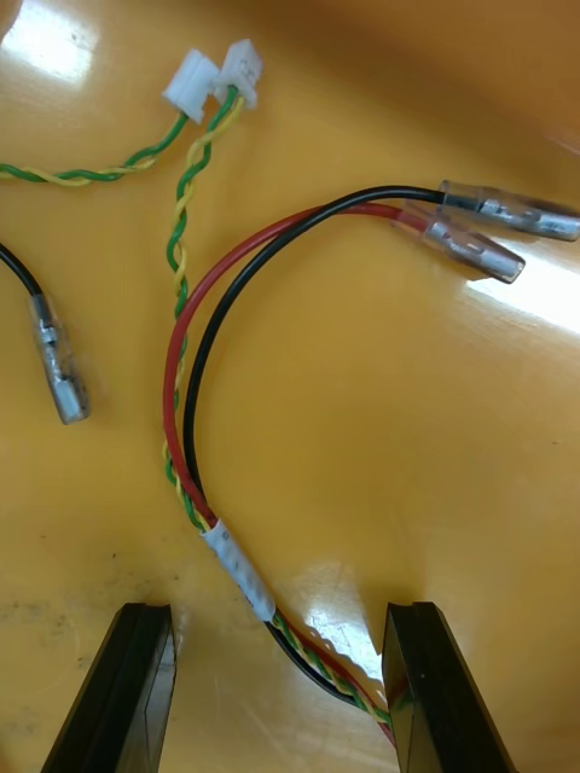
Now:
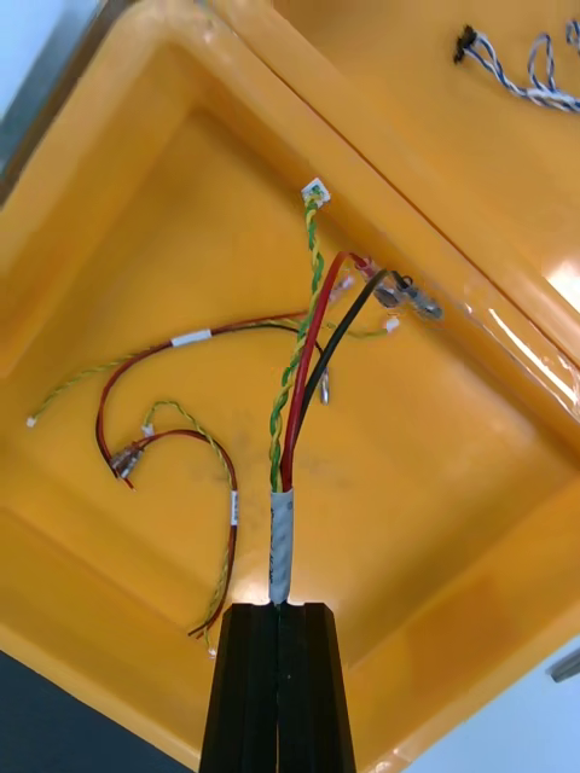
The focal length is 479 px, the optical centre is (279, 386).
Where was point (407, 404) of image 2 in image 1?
[347, 349]
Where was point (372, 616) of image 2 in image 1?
out of view
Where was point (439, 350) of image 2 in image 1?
[392, 140]
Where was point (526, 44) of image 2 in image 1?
out of view
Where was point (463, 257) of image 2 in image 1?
out of view
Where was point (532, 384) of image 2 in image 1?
out of view
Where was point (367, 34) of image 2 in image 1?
out of view
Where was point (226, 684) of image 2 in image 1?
on the gripper
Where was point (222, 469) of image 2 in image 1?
out of view
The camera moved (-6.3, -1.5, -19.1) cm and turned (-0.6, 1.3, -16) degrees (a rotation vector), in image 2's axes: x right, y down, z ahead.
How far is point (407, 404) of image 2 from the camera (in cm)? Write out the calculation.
In image 1: (347, 349)
Lens distortion: small
Without the rotation = (347, 349) rotated by (0.6, -1.3, 16) degrees = (344, 363)
Disparity in x = 344 − 407 = -63 px
Pixels from centre = 344 − 279 = 65 px
Depth = (focal length × move right − pixels from centre × move ahead) ÷ disparity = (479 × (-6.3) − 65 × (-19.1)) ÷ (-63) = (-3017.7 − (-1241.5)) ÷ (-63) = -1776.2 ÷ (-63) = 28.2 cm
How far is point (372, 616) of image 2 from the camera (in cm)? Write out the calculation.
In image 1: out of view, so can't triangulate
Depth by eye ≈ 32.2 cm
